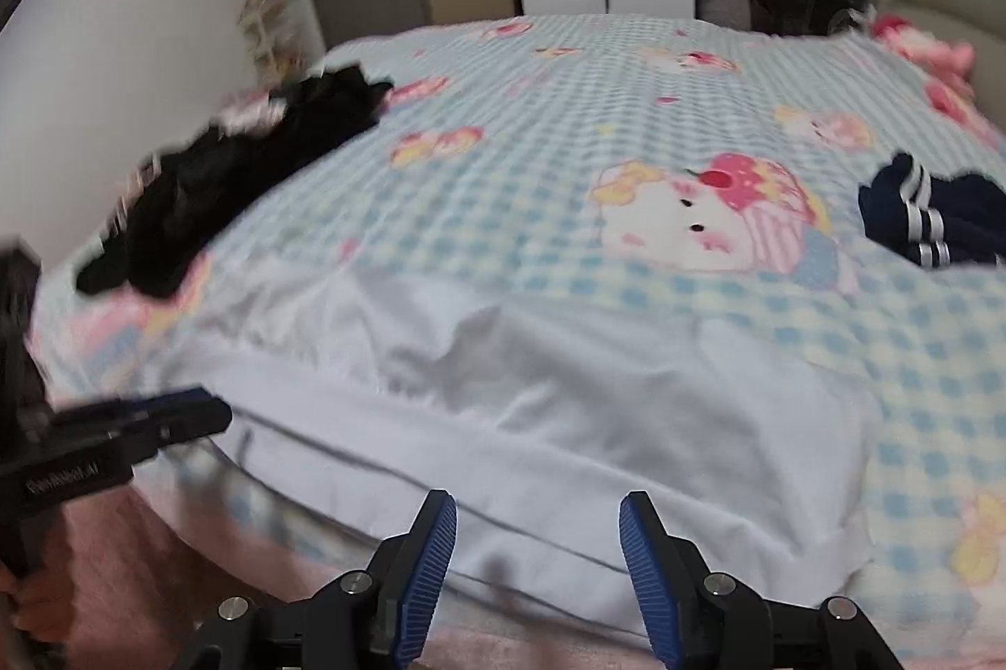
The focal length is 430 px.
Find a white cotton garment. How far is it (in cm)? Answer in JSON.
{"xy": [370, 388], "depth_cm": 18.2}
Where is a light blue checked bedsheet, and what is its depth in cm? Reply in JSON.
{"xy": [537, 154], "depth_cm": 36.9}
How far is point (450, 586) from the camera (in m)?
0.159
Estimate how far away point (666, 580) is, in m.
0.078
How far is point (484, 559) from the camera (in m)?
0.150
